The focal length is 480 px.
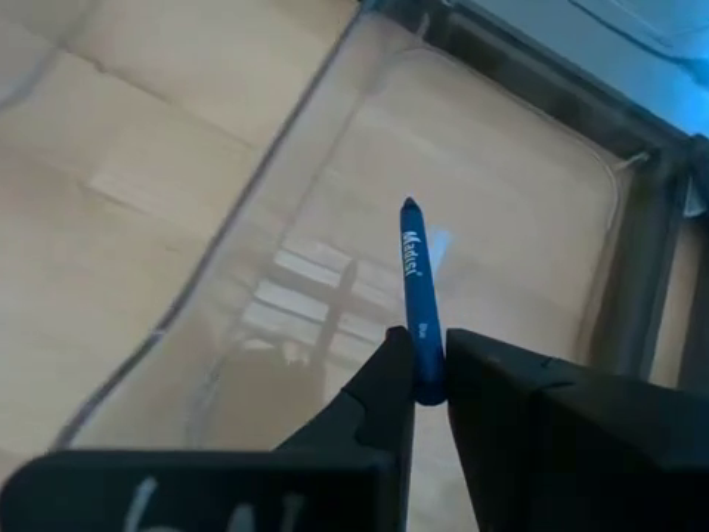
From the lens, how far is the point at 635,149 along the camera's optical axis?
258mm

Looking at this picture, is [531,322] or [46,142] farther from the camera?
[531,322]

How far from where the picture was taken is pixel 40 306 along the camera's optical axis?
0.598 ft

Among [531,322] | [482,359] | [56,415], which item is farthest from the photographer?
[531,322]

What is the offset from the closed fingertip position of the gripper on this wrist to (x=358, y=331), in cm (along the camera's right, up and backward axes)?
(-1.6, -1.0, -9.9)

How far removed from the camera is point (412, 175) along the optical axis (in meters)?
0.230

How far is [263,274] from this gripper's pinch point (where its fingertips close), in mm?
111

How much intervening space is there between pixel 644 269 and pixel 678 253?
24 millimetres

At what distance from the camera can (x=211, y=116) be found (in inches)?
8.39

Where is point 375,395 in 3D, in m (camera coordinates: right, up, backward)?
(0.003, -0.019, -0.072)

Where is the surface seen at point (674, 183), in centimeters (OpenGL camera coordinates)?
(17.3, 4.4, -25.1)

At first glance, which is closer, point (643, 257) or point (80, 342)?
point (80, 342)

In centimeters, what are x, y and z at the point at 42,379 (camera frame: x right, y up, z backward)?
(-10.9, -4.0, -17.7)

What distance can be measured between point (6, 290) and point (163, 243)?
5.4 centimetres

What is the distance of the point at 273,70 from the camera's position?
225mm

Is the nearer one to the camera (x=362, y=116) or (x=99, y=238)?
(x=99, y=238)

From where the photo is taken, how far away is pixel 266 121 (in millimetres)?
218

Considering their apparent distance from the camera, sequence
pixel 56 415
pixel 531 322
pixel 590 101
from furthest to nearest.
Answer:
pixel 590 101
pixel 531 322
pixel 56 415

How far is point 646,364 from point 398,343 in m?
0.192

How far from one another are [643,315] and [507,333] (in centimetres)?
7.4

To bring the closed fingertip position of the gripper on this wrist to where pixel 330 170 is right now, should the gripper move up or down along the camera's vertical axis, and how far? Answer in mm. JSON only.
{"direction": "up", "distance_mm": 61}

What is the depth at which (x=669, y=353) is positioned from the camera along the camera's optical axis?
0.234 m

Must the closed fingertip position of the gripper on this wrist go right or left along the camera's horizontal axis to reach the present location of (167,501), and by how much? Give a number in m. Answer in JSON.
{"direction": "left", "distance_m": 0.032}

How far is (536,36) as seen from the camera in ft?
0.819

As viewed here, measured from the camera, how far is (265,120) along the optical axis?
218mm

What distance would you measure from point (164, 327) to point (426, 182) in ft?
0.427

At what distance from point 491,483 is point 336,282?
5.44 inches
